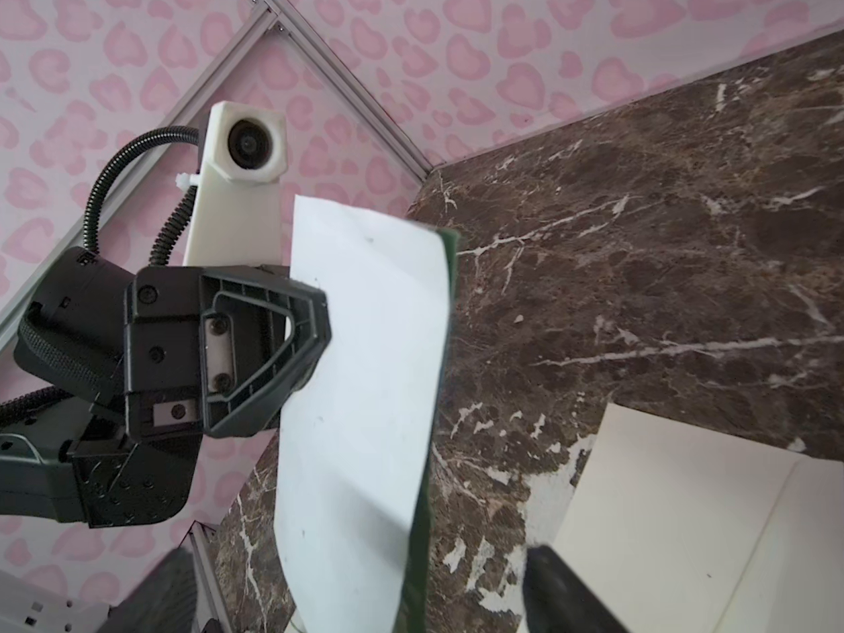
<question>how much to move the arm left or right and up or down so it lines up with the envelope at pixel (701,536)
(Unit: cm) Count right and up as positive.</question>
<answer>(+19.5, -14.7)</answer>
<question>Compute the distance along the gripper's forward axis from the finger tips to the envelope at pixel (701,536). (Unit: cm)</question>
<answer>10.0</answer>
